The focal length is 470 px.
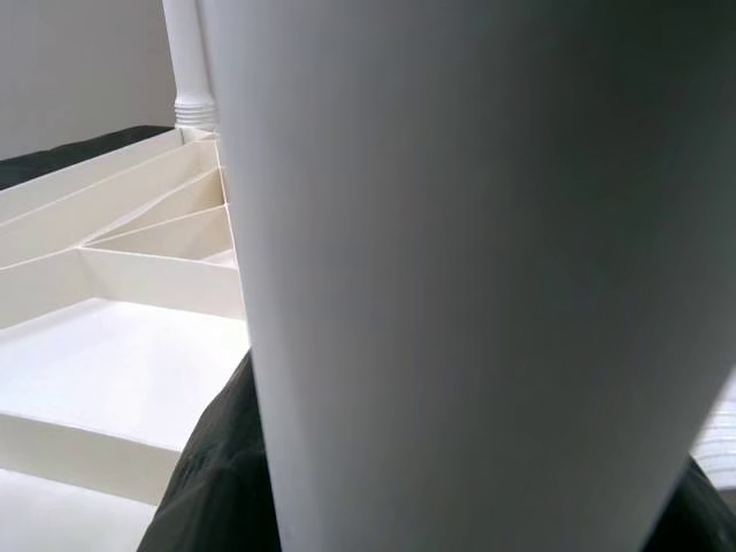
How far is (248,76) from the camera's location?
0.192 feet

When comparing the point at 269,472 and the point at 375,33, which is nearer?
the point at 375,33

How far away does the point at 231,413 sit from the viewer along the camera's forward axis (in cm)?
7.0

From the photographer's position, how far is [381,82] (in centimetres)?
4.9

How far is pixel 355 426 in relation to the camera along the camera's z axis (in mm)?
63

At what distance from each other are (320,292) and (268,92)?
26 millimetres

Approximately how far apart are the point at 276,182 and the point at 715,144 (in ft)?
0.16

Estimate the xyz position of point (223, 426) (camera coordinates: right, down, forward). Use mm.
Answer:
(-21, 23, 69)

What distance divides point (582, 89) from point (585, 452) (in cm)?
4.6

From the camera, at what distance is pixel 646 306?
0.06m

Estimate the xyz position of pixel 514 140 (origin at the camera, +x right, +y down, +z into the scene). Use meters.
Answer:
(0.015, -0.013, 0.047)

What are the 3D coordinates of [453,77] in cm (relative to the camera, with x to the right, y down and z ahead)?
(0.9, -1.9, 4.7)

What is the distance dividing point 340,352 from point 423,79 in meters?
0.04

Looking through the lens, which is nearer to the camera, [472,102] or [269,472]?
[472,102]

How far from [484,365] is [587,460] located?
2.2 centimetres

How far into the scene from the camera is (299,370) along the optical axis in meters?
0.07

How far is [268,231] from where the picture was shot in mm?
65

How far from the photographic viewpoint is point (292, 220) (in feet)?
0.20

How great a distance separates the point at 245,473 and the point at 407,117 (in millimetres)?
52

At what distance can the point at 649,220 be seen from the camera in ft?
0.16
